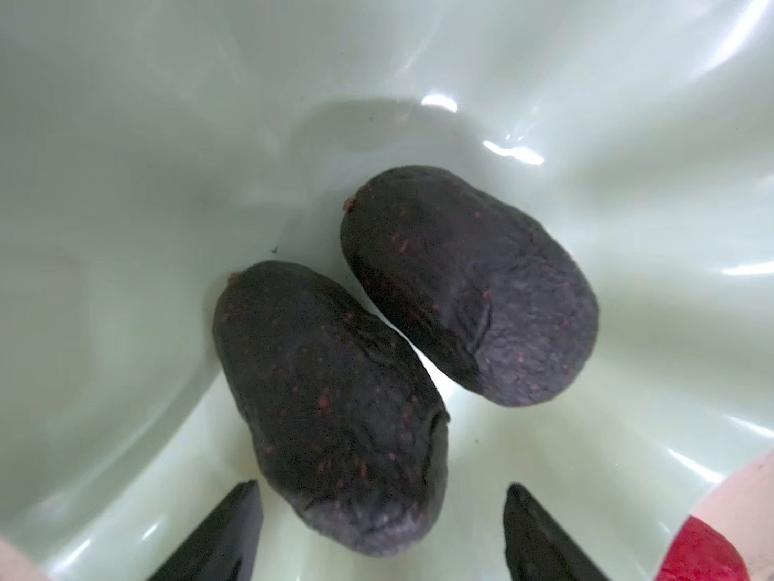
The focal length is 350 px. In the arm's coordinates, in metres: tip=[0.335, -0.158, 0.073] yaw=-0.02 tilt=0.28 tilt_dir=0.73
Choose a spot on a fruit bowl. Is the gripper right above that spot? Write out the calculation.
Fruit bowl: pixel (690, 169)
Where the gripper would land: (379, 508)
Error right in the picture ≈ 0.103 m
Error up in the picture ≈ 0.083 m
Picture right, in the arm's axes = (cos(yaw), sin(yaw)) = (cos(-0.02), sin(-0.02)) = (1.000, -0.020)
Picture up, in the arm's axes = (-sin(yaw), cos(yaw)) = (0.020, 1.000)
Move = error right × picture right + error up × picture up = 0.103 × (1.000, -0.020) + 0.083 × (0.020, 1.000) = (0.105, 0.081) m
Target = tip + move = (0.335, -0.158) + (0.105, 0.081) = (0.440, -0.077) m
Distance to move = √(0.105² + 0.081²) = 0.133 m
Lined up (within 0.02 m)? 0.133 ≥ 0.02, so no
